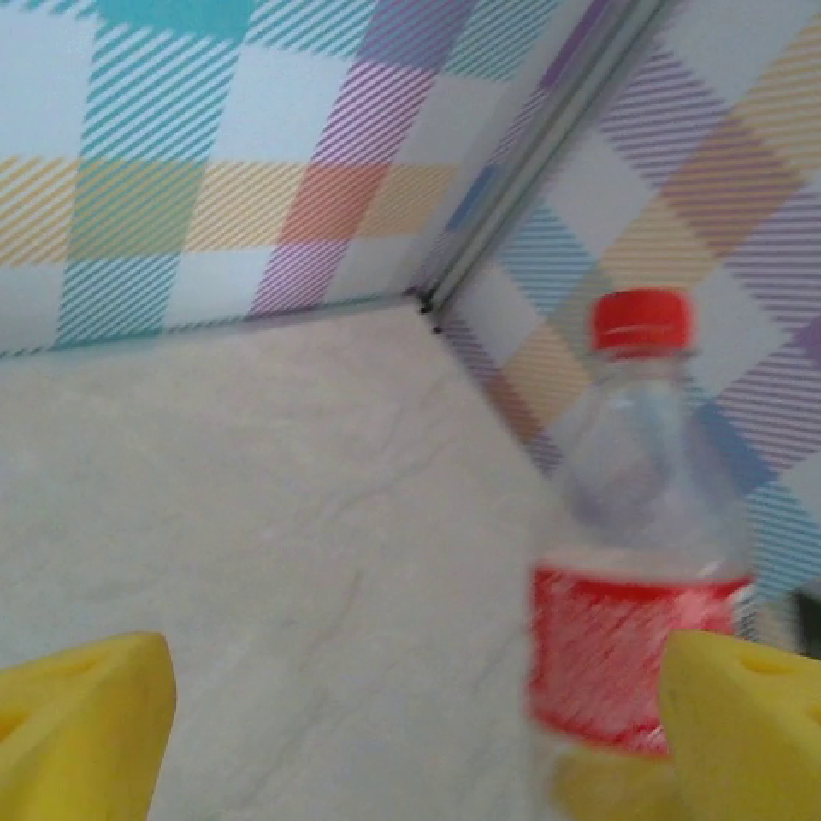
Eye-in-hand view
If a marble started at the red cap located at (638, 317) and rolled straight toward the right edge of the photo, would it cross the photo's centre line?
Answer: no
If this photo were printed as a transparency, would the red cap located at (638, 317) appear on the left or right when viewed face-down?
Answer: left
